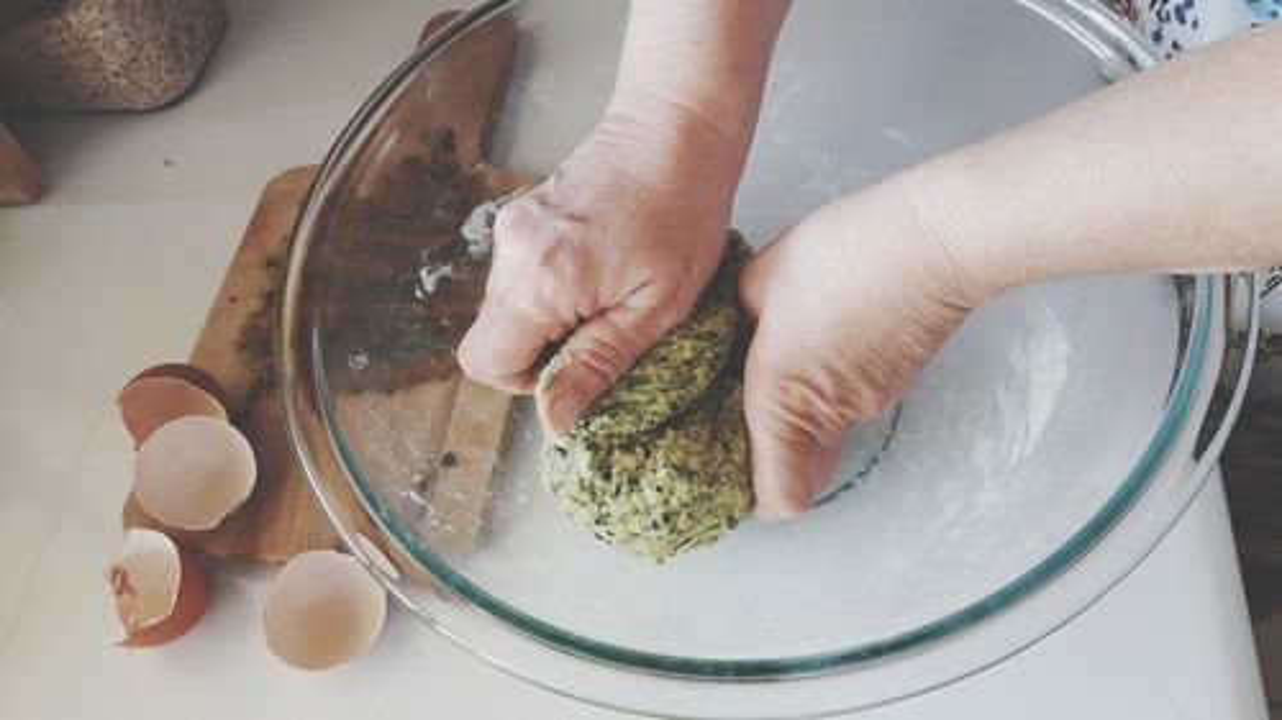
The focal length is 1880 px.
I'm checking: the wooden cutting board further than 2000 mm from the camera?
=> no
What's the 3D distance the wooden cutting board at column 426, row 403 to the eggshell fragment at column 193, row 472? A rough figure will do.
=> about 105 mm
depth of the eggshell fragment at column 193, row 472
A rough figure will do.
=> about 754 mm
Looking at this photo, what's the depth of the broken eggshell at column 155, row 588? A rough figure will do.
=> about 742 mm
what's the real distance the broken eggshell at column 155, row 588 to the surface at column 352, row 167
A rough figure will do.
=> about 183 mm
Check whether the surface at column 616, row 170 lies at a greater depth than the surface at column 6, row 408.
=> no
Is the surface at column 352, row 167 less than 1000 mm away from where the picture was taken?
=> yes
